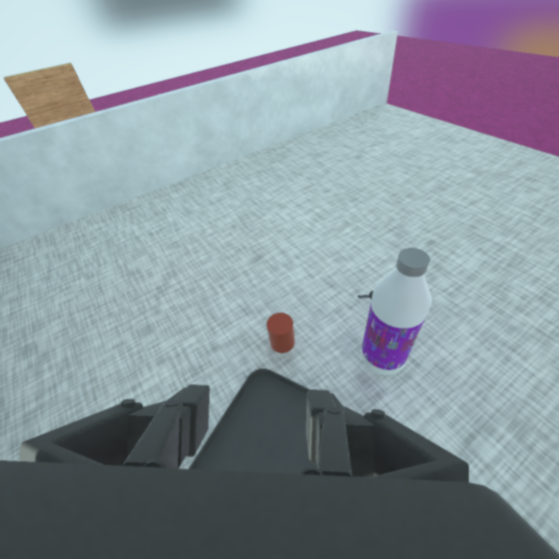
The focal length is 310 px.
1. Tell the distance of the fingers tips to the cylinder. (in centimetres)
30.3
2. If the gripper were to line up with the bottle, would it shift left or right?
right
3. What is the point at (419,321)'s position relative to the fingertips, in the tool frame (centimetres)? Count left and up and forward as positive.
(-16.1, 1.1, 21.7)
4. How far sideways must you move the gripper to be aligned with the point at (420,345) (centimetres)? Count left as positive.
-21.2
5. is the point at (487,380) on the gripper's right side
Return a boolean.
true
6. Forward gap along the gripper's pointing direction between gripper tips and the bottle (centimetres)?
20.6
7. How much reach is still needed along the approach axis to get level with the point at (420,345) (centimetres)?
33.2
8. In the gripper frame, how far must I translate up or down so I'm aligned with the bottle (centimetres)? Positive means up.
2.1
